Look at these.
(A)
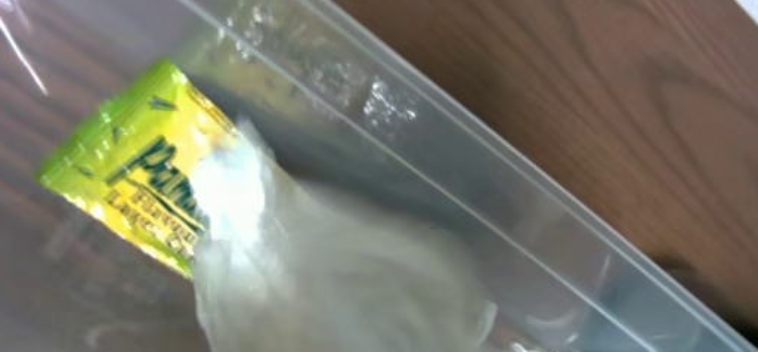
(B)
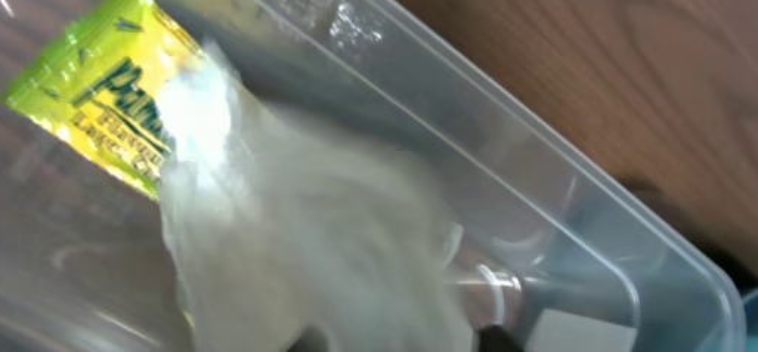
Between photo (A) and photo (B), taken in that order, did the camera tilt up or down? Down.
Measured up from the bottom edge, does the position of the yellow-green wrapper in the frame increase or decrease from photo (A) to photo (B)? Increase.
